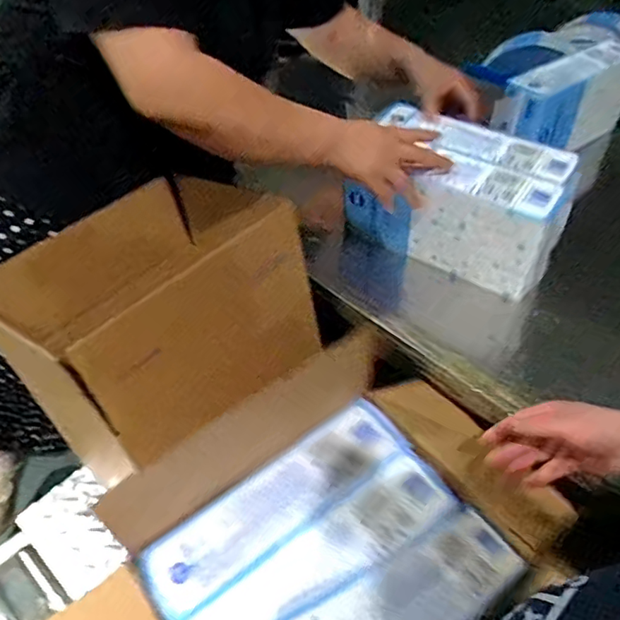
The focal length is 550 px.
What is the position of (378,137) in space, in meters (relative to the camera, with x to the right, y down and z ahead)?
(0.092, -0.230, 0.731)

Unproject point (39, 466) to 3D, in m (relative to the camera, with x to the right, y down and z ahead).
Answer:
(-0.627, 0.363, 1.277)

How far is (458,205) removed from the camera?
777 mm

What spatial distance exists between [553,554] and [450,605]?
0.572 feet

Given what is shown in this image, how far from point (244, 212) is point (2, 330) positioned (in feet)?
1.264

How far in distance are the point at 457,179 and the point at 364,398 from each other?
336 mm

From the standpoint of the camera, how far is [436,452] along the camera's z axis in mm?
666

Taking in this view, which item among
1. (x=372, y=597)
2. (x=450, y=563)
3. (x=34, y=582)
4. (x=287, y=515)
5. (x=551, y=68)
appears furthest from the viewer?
(x=551, y=68)

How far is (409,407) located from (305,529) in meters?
0.214

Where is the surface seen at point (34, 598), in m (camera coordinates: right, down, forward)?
(-0.439, 0.460, 0.877)

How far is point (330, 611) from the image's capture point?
1.484ft

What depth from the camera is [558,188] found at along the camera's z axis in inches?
29.85

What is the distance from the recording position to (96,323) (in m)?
0.827

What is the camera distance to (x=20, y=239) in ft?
2.686

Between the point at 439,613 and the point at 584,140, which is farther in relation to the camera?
the point at 584,140

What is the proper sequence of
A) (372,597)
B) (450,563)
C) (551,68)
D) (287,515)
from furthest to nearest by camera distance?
(551,68) > (287,515) > (450,563) > (372,597)

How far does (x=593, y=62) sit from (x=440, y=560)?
1013 millimetres

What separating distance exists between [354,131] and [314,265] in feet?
0.912

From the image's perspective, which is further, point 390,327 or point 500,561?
point 390,327

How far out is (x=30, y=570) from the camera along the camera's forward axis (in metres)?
0.903

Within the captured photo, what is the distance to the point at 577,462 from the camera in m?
0.549

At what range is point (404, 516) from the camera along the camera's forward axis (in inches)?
23.83

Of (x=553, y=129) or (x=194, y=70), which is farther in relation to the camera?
(x=553, y=129)
